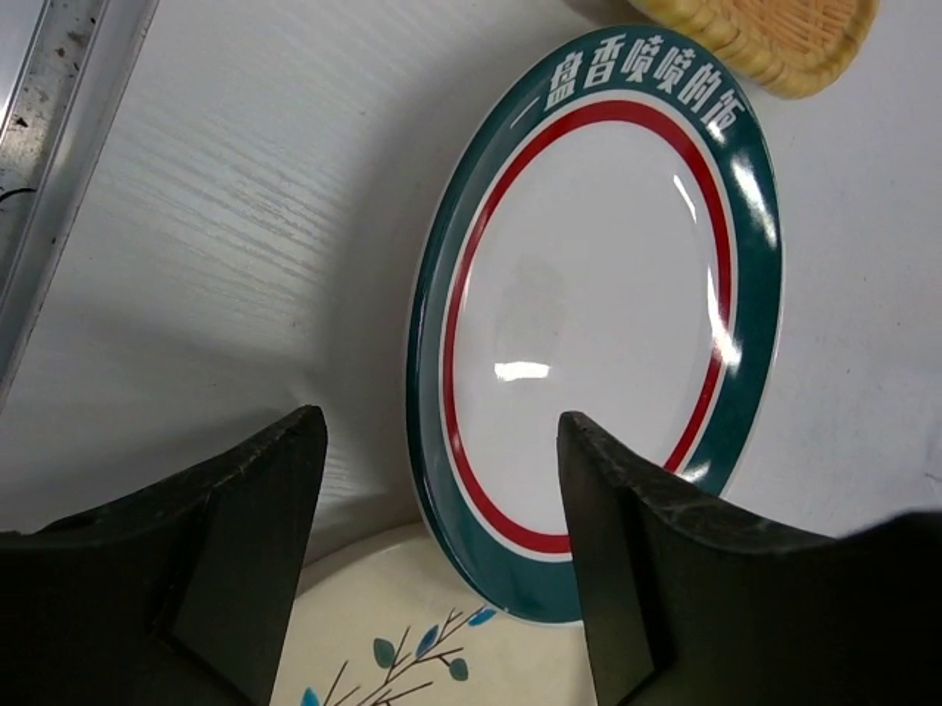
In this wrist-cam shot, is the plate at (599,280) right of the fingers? Yes
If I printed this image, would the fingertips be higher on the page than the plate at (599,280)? No.
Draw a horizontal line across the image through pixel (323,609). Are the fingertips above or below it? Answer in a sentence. In the image, the fingertips are above pixel (323,609).
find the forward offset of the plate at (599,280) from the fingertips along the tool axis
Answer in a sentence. Depth-wise, along the approach, the plate at (599,280) lies in front of the fingers by 6.9 centimetres.
